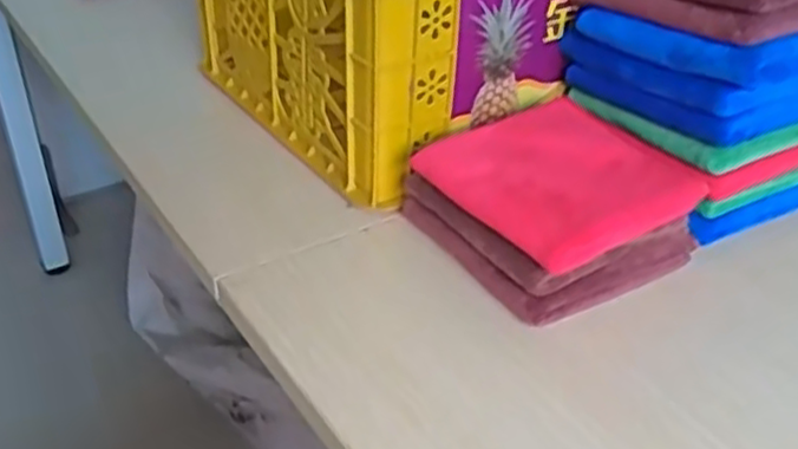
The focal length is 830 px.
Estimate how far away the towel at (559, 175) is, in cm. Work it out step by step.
Opposite edges: (411, 158), (707, 191)
Physical size ≈ 24.2 cm
Apparent size = √((707 - 411)² + (191 - 158)²) = 298 px
Depth = focal length · physical size / apparent size = 830 · 24.2 / 298 = 67.4 cm
